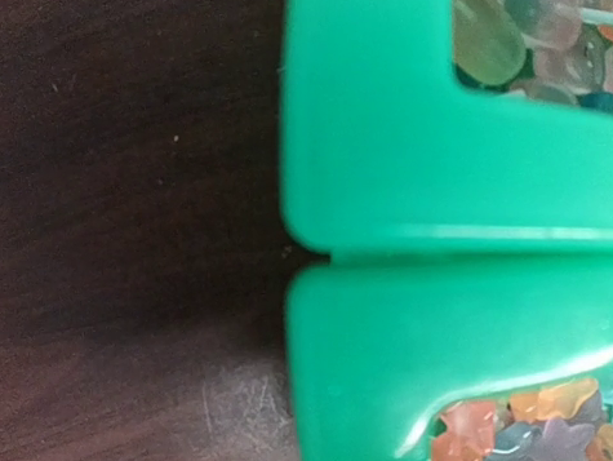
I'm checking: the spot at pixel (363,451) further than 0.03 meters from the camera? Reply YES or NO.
YES

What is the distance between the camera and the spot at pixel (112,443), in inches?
5.4 inches

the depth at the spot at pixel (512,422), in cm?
10.3 centimeters

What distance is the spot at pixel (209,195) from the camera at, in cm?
13.3 centimeters

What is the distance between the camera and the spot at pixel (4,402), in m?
0.128 meters

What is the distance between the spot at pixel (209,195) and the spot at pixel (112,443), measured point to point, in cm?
9.7 centimeters

